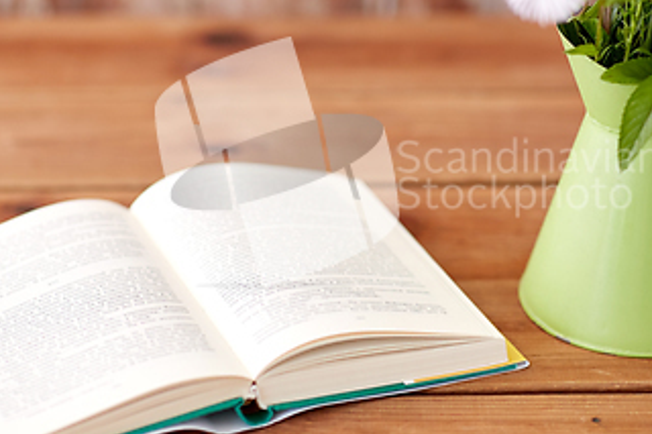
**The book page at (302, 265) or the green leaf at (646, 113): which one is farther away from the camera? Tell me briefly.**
The book page is more distant.

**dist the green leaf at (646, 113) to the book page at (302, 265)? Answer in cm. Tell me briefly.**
The distance is about 23.3 centimetres.

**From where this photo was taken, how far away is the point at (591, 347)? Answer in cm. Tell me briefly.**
83.2 centimetres from the camera.

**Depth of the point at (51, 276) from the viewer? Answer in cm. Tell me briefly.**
About 84.5 centimetres.

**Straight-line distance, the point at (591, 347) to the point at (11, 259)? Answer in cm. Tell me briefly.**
34.6 centimetres or so.

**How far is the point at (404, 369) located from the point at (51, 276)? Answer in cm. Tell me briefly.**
Straight line: 21.3 centimetres.

